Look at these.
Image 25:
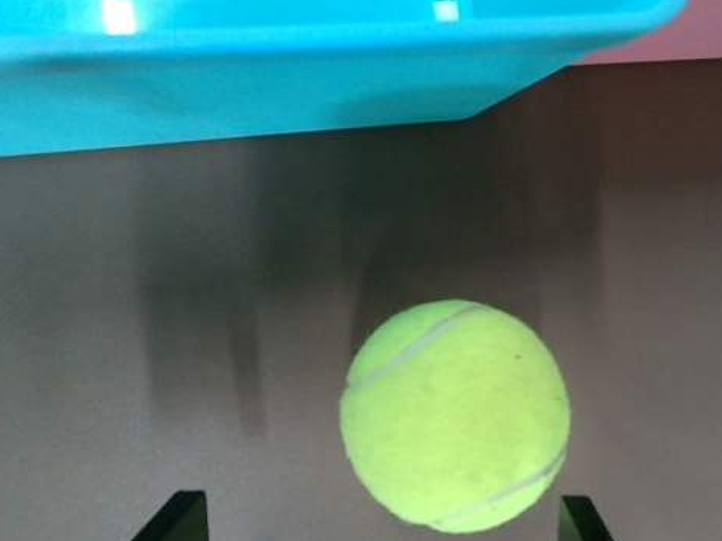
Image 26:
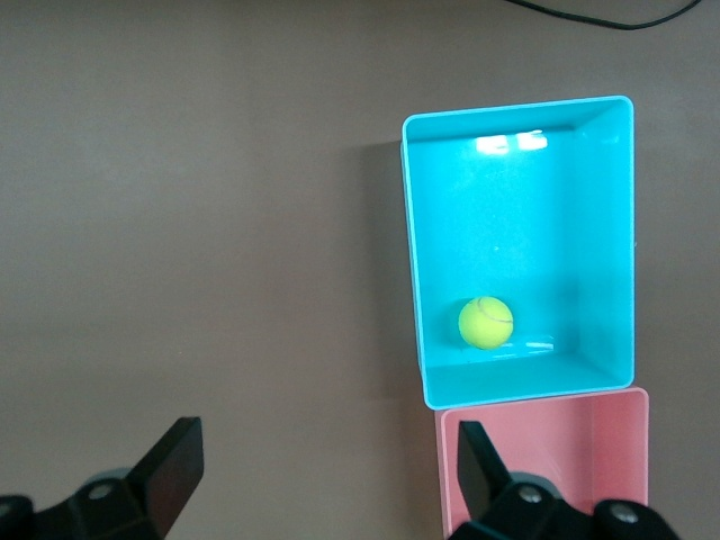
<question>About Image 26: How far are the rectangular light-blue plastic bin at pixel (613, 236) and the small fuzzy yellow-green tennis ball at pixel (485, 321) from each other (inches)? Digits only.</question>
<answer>6.9</answer>
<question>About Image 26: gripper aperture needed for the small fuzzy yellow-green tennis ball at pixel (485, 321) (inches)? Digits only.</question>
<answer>2.6</answer>
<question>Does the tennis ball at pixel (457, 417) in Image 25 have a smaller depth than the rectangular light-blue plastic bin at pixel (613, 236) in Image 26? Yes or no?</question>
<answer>yes</answer>
